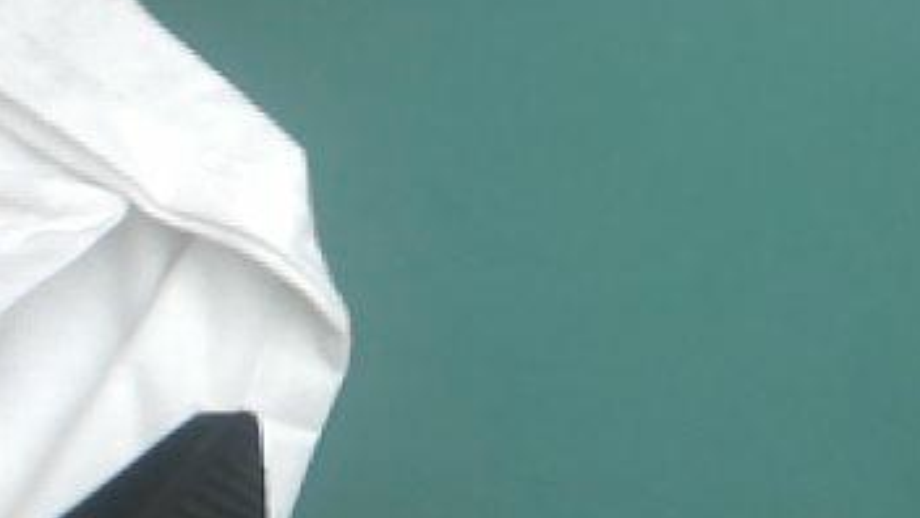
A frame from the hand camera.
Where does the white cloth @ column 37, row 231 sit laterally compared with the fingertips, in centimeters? 14.4 cm left
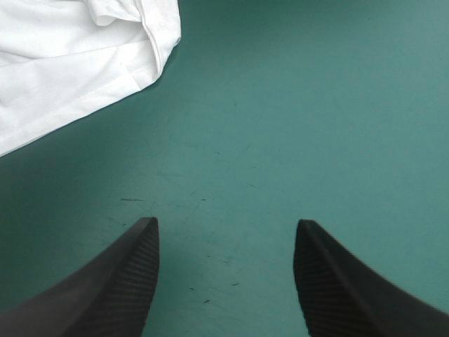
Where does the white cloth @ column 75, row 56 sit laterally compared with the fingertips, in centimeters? 16.5 cm left
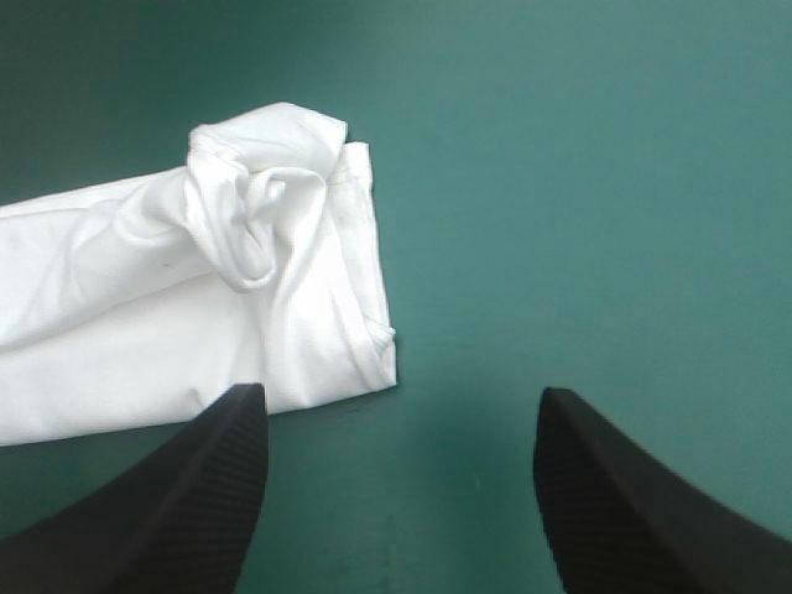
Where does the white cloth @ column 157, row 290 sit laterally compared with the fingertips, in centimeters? 13.4 cm left
